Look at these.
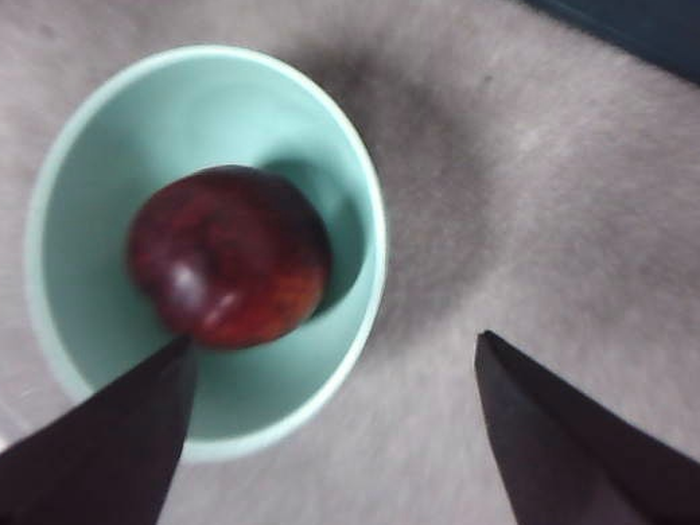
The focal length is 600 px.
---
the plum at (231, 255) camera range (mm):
177
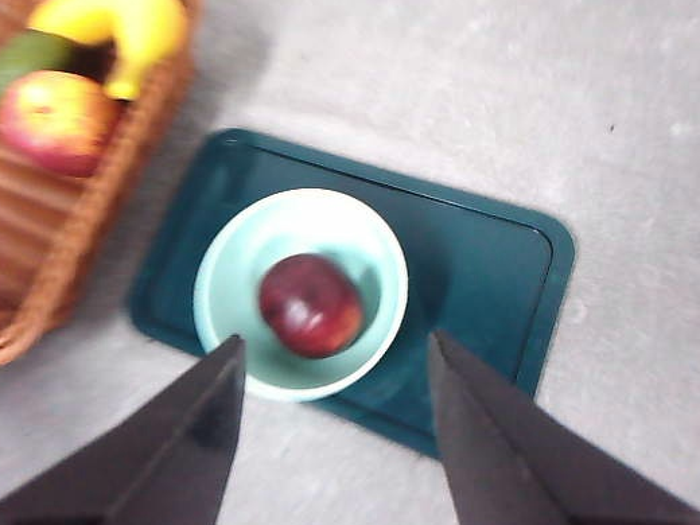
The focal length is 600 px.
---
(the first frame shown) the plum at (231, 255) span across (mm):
58
